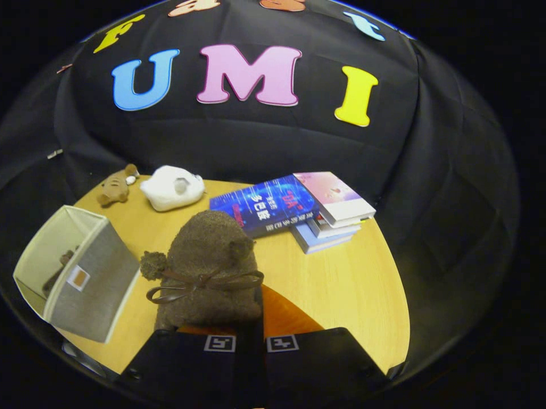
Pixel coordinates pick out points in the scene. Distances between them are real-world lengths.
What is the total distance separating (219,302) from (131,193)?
2.209 feet

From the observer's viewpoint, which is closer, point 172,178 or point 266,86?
point 172,178

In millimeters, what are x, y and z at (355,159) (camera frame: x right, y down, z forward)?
(359, -224, 733)

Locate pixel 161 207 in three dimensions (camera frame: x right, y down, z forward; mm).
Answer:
(-318, 8, 466)

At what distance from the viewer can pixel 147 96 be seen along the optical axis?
0.47 m

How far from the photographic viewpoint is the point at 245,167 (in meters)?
0.73

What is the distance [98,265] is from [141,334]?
0.17m

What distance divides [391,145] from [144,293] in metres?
1.03

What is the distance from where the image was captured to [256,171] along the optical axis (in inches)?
29.31

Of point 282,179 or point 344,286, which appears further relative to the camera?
point 282,179

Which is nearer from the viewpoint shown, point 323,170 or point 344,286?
point 344,286

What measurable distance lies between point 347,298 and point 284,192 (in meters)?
0.34

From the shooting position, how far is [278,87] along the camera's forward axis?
0.53 m

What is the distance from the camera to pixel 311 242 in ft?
1.37

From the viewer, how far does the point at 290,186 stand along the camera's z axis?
20.06 inches

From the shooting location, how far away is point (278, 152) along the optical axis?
69.8cm

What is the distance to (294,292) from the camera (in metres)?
0.34

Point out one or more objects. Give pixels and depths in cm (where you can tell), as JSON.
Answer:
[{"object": "white plush toy", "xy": [173, 187], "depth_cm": 45.3}, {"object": "brown fuzzy shoe", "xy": [211, 267]}, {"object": "small brown teddy", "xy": [114, 188], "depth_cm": 47.5}, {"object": "wooden table", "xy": [344, 284], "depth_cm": 35.6}, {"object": "grey fabric storage box", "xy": [91, 284]}]
